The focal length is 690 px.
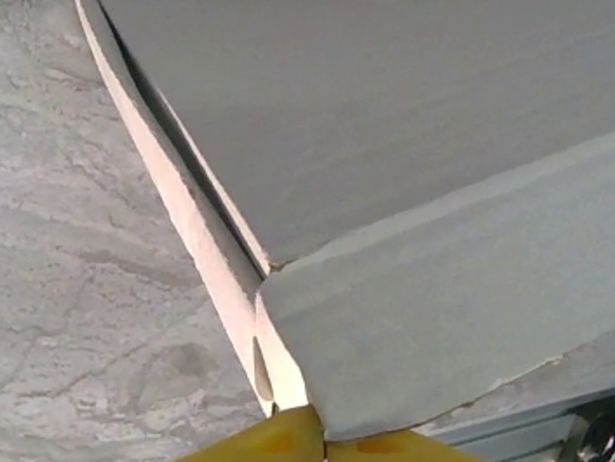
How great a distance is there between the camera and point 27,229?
0.709 feet

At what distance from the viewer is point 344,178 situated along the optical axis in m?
0.10

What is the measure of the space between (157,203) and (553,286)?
158 millimetres

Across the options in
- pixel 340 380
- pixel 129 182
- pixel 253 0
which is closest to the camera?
pixel 340 380

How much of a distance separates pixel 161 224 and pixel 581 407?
326 mm

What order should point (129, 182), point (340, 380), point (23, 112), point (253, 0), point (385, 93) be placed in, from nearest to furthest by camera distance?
point (340, 380)
point (385, 93)
point (253, 0)
point (23, 112)
point (129, 182)

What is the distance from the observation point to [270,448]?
79 millimetres

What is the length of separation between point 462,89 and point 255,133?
0.04 m

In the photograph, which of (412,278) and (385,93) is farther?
(385,93)

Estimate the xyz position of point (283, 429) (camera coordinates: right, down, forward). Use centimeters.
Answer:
(-0.3, 2.4, 8.4)

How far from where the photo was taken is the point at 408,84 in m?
0.12

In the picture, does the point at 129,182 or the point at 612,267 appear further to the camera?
the point at 129,182

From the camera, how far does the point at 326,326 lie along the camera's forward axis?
0.299 ft

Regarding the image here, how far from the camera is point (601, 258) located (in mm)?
103

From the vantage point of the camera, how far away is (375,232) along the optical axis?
95 millimetres

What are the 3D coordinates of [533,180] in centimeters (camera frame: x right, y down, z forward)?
(3.4, -0.8, 10.2)

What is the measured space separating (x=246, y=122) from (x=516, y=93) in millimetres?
47

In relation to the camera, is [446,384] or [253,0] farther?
[253,0]

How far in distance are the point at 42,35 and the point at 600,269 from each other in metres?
0.16

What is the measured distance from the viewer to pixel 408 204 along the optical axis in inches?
3.84

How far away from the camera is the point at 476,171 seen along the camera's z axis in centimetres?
10.2

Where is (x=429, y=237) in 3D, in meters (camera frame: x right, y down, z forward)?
(0.017, 0.001, 0.097)
